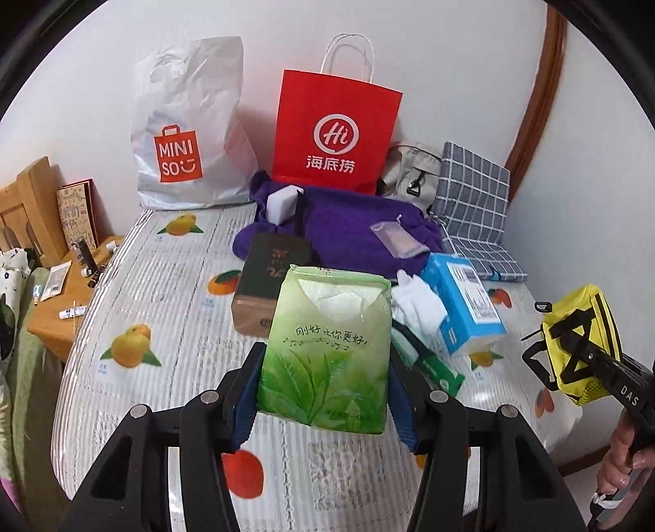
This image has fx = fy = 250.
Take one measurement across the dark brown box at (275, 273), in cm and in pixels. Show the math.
Physical size ≈ 13.9 cm
Endpoints: (253, 337), (289, 233)
Size in the image = √((289 - 253)² + (337 - 233)²) = 110 px
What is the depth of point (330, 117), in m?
0.390
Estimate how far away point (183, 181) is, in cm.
35.8
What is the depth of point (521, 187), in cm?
58.5
